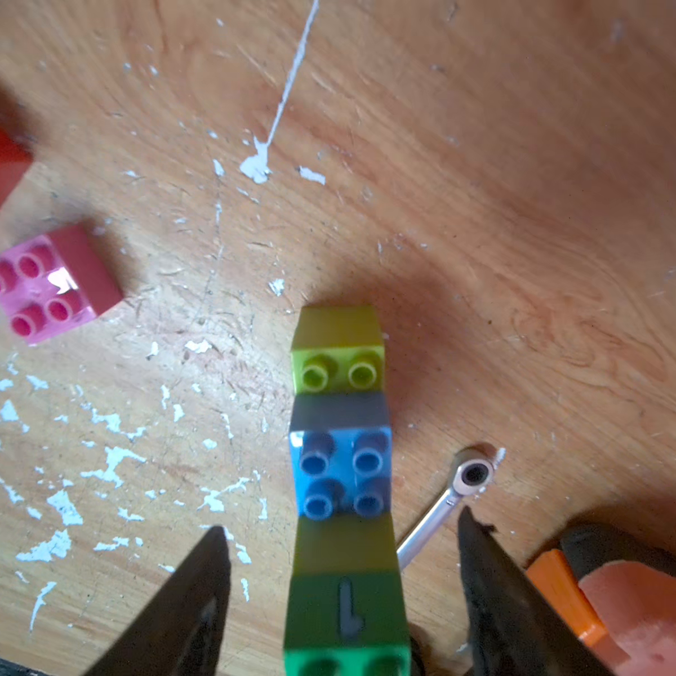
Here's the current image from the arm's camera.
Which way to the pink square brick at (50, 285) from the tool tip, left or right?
left
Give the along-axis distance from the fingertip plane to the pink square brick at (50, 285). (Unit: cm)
6.6 cm
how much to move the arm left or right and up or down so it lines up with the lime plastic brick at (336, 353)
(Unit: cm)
left 0.4 cm, up 2.6 cm
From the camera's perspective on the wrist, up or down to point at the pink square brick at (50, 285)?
up
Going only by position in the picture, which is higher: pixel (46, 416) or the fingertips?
pixel (46, 416)
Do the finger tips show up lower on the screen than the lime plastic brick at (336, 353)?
yes
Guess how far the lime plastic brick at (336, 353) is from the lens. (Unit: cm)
12.5 cm
